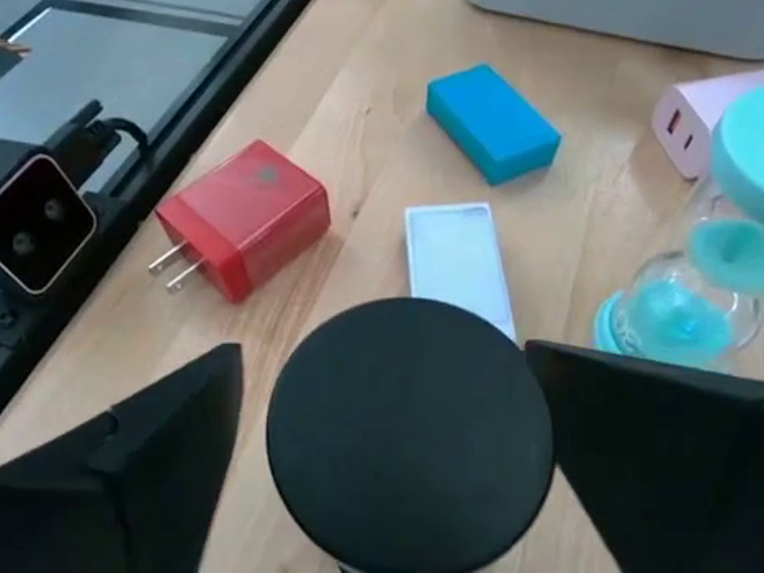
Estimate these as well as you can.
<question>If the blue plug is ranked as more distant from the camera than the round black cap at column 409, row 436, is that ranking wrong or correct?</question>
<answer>Correct.</answer>
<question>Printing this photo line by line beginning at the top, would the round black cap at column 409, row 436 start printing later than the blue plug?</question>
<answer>Yes.</answer>
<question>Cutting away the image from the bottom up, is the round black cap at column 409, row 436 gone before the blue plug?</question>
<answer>Yes.</answer>
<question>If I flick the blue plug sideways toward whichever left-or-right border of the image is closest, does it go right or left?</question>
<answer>Right.</answer>
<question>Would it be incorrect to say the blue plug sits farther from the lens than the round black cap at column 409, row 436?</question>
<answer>No.</answer>
